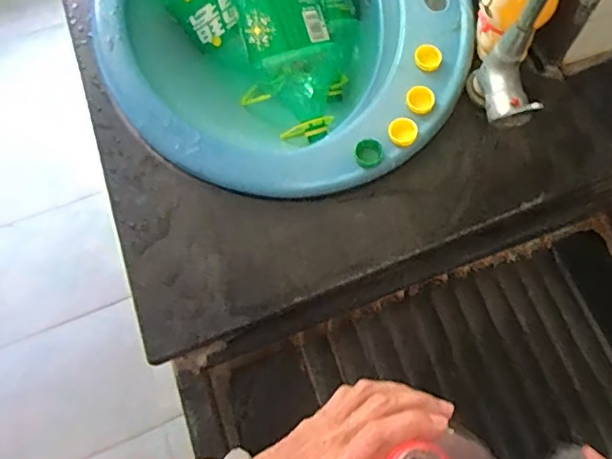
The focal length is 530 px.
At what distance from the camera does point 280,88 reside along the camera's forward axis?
2.289 feet

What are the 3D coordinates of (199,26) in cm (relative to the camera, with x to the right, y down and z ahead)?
(-13.1, -25.4, 64.8)

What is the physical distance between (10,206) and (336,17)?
1398mm

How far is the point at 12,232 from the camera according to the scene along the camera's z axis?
1491 millimetres

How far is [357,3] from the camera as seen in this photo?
673mm

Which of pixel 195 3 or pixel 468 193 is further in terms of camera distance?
pixel 195 3

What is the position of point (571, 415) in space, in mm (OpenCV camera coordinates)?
(313, 215, 621)

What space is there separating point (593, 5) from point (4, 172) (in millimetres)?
1703

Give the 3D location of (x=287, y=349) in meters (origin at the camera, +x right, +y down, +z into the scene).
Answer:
(-0.015, 0.124, 0.590)

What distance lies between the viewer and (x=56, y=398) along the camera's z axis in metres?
1.38

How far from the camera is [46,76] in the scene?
1.73 metres

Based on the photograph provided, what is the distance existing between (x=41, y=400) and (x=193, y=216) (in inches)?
40.47

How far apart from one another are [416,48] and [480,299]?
320 millimetres

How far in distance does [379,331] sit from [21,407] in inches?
42.90

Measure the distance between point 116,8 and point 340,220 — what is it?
0.38 metres

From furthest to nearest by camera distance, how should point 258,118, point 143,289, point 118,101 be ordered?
point 258,118
point 118,101
point 143,289

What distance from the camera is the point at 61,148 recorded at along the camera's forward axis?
1.75 m

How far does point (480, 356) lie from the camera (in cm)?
63.7

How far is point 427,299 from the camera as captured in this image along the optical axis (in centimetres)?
64.0

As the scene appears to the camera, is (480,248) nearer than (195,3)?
Yes

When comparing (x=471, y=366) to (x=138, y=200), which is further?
(x=471, y=366)

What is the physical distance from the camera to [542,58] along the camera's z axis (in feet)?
1.88

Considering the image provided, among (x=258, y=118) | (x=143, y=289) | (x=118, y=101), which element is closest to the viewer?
(x=143, y=289)
